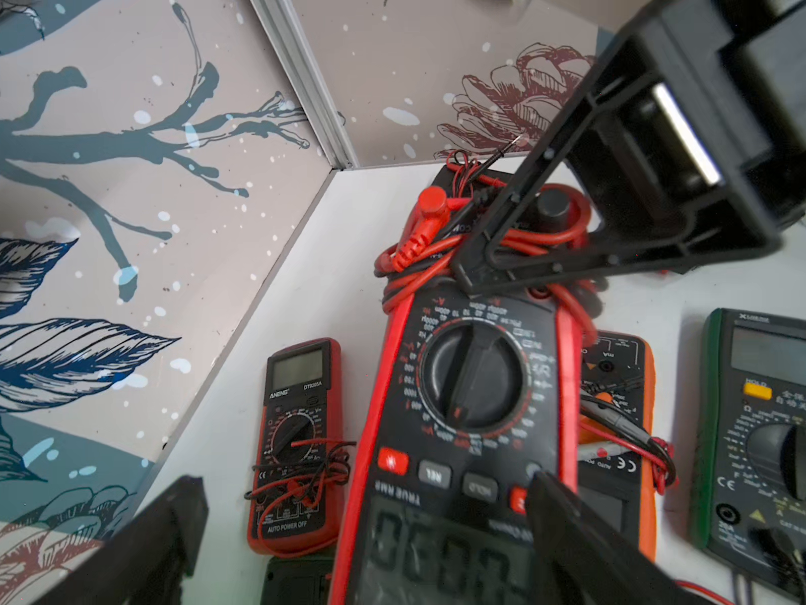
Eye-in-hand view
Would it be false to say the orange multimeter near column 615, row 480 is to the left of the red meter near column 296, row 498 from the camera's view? yes
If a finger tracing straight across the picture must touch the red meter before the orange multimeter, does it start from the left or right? left
